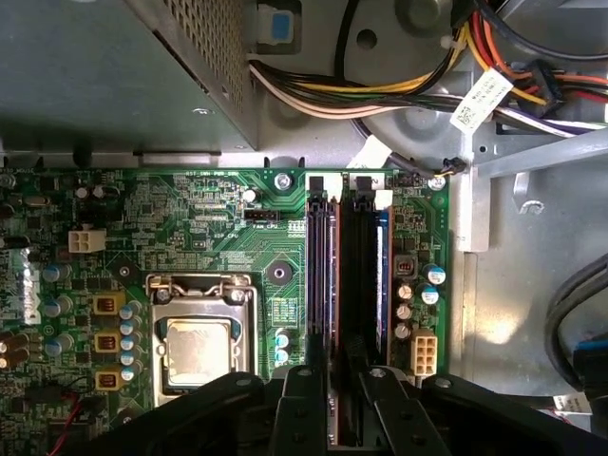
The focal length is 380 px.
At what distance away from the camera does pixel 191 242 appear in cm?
17.9

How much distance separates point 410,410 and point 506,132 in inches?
5.78

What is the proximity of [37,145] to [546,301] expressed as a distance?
0.864 feet

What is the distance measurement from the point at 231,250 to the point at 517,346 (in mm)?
158

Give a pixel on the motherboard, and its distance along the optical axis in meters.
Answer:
(237, 203), 0.178 meters

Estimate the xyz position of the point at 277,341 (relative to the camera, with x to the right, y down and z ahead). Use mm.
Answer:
(-12, 51, 174)

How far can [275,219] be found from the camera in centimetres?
17.0

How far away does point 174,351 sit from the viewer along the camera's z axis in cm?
17.7

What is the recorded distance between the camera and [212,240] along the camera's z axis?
0.587ft

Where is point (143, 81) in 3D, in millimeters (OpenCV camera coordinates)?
(-36, -34, 84)

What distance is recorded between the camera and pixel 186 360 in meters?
0.178

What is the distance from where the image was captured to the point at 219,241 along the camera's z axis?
179 mm

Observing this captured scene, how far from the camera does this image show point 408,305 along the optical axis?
16.9 cm

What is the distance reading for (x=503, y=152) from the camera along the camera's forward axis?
17.9 cm

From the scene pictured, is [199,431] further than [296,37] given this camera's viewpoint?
No

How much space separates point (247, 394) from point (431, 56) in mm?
173

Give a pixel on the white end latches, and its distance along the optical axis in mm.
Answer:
(384, 199), 155 mm

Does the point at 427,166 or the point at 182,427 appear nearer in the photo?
the point at 182,427

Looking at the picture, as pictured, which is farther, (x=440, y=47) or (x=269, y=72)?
(x=440, y=47)
